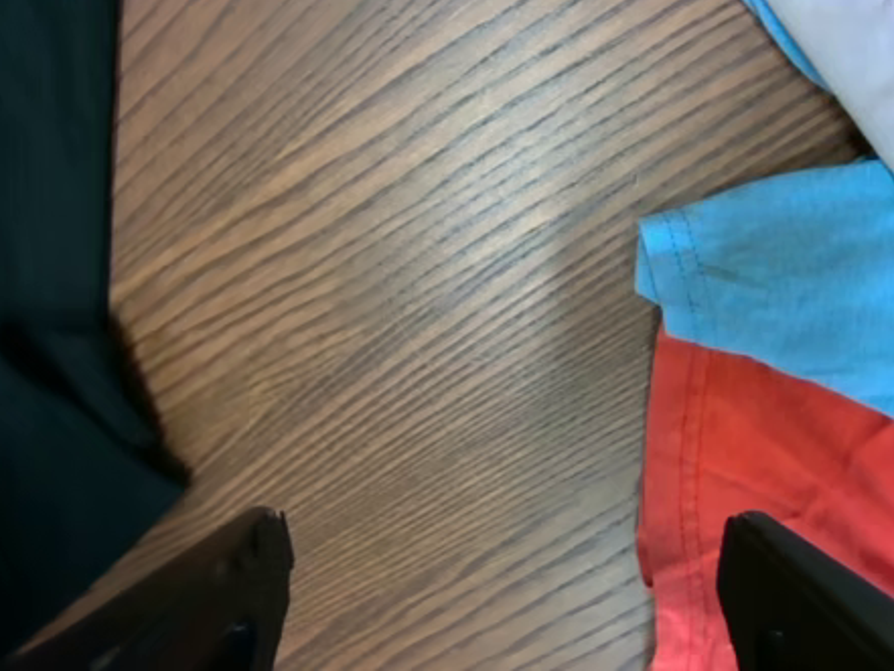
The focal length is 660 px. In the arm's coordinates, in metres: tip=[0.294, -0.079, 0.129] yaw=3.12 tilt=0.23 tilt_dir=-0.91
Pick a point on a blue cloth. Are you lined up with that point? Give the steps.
Blue cloth: at (799, 274)
Where the gripper would land: (564, 308)
Offset right in the picture: about 0.072 m
Offset up in the picture: about 0.018 m
Picture right, in the arm's axes = (cos(yaw), sin(yaw)) = (cos(3.12), sin(3.12)) = (-1.000, 0.022)
Picture up, in the arm's axes = (-sin(yaw), cos(yaw)) = (-0.022, -1.000)
Move = offset right * picture right + offset up * picture up = 0.072 * (-1.000, 0.022) + 0.018 * (-0.022, -1.000) = (-0.072, -0.016) m
New position = tip + move = (0.294, -0.079) + (-0.072, -0.016) = (0.222, -0.095) m
Distance to move = sqrt((-0.072)^2 + (-0.016)^2) = 0.074 m
Lined up (within 0.02 m)? 0.074 >= 0.02, so no
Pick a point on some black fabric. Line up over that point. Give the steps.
Black fabric: at (19, 475)
Where the gripper would land: (564, 308)
Offset right in the picture: about -0.237 m
Offset up in the picture: about -0.087 m
Picture right, in the arm's axes = (cos(yaw), sin(yaw)) = (cos(3.12), sin(3.12)) = (-1.000, 0.022)
Picture up, in the arm's axes = (-sin(yaw), cos(yaw)) = (-0.022, -1.000)
Move = offset right * picture right + offset up * picture up = -0.237 * (-1.000, 0.022) + (-0.087) * (-0.022, -1.000) = (0.239, 0.082) m
New position = tip + move = (0.294, -0.079) + (0.239, 0.082) = (0.533, 0.003) m
Distance to move = sqrt(0.239^2 + 0.082^2) = 0.253 m
Lined up already (within 0.02 m)? 0.253 >= 0.02, so no
